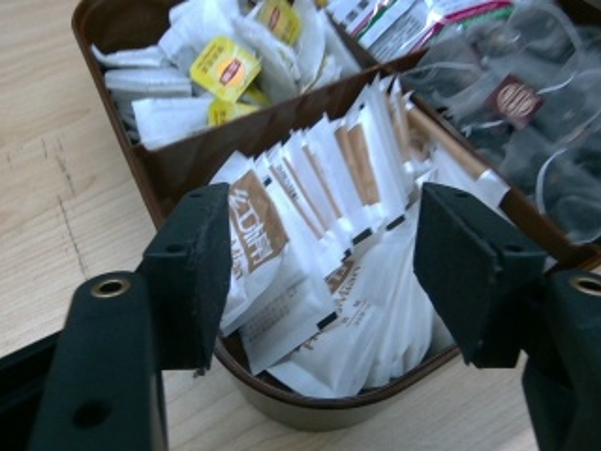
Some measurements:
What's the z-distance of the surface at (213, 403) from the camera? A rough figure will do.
About 17 cm.
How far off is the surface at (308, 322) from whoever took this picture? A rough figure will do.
About 15 cm.
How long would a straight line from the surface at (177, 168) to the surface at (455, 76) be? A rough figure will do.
About 13 cm.
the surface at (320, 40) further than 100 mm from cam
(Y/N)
Y.
